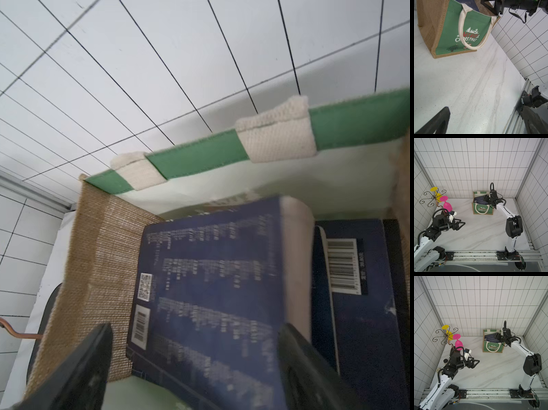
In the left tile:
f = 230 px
What's the fingertip-to-target distance if the target is the barcode at (353, 283), in inches? A rough figure will do. Answer in JSON. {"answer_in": 5}
How far is the blurred navy book at (212, 270) in front of your fingers, counting only the direction they point, in inches? A rough figure will do. Answer in JSON. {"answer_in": 3}
For alignment with the blurred navy book at (212, 270), is a rightward move of the end effector required? Answer in JSON. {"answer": true}
